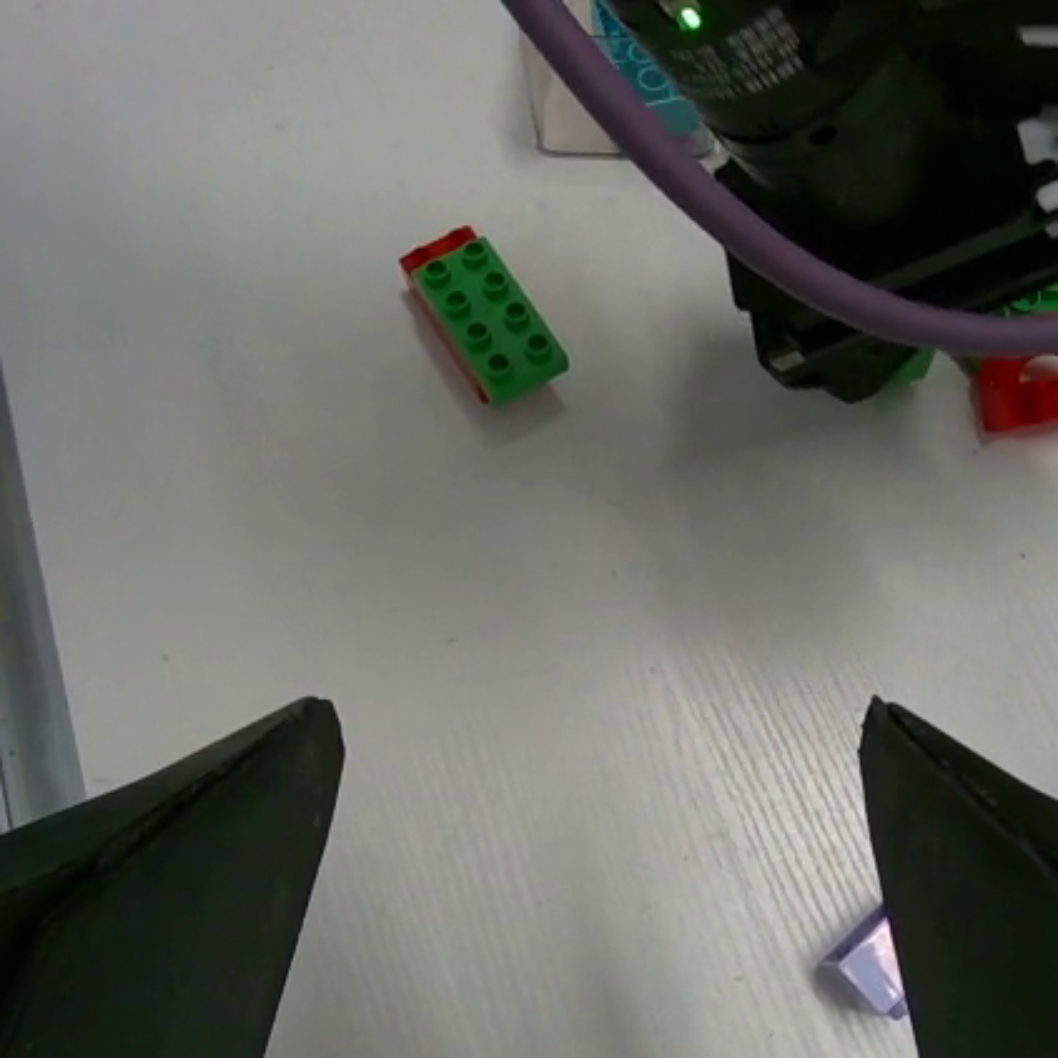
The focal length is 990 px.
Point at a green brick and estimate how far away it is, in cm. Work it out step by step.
Location: (502, 339)
Edge pixels: (451, 346), (525, 298)
Size in the image = √((525 − 451)² + (346 − 298)²) = 88 px
True size ≈ 3.2 cm
Depth = focal length × true size / size in the image = 990 × 3.2 / 88 = 36.0 cm
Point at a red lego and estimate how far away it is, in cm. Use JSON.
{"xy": [1016, 402], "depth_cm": 36.1}
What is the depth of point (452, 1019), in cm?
30.9
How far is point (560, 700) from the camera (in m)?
0.34
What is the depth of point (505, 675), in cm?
34.5
